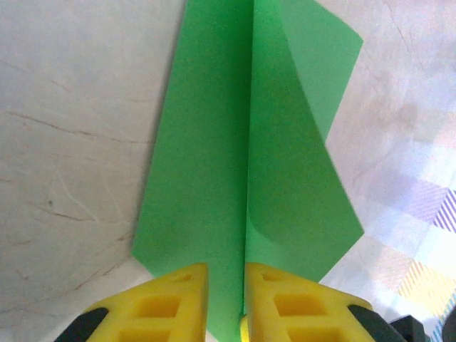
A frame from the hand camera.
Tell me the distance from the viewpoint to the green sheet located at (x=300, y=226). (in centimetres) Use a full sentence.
From the lens, the green sheet located at (x=300, y=226) is about 12.3 cm away.
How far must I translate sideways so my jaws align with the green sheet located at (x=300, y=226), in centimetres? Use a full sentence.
Taken left-right from the claw, the green sheet located at (x=300, y=226) is located 3.3 cm right.
